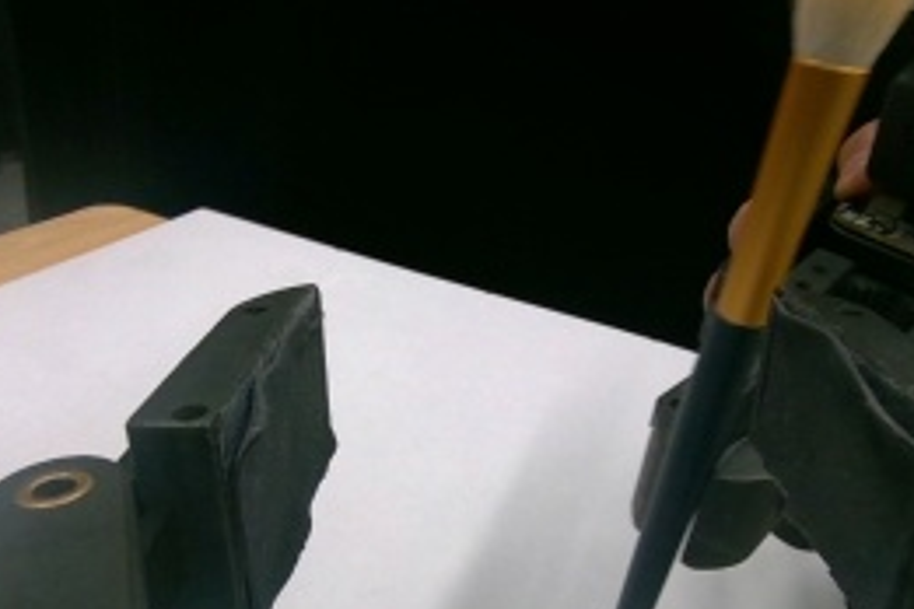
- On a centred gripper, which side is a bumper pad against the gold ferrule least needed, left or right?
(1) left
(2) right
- 1
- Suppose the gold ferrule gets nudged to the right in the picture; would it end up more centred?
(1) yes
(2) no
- 2
